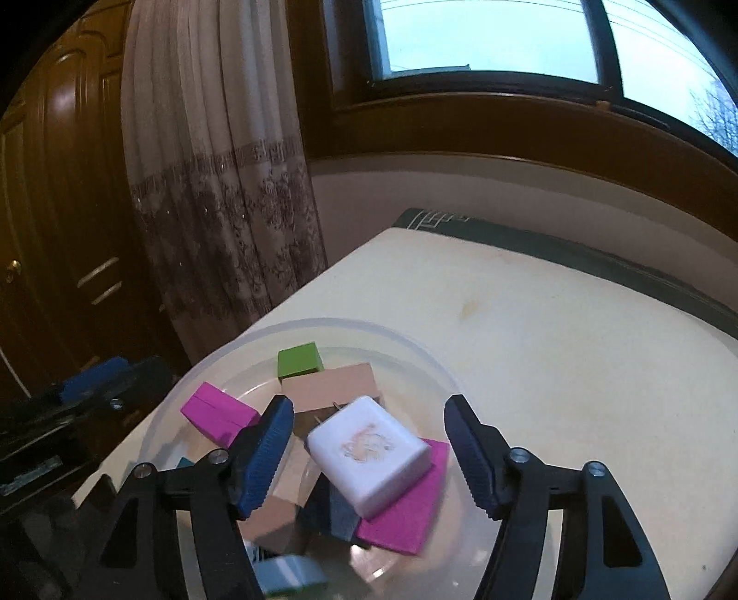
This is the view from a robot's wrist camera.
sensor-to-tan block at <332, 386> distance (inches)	6.8
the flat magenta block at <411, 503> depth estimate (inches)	4.4
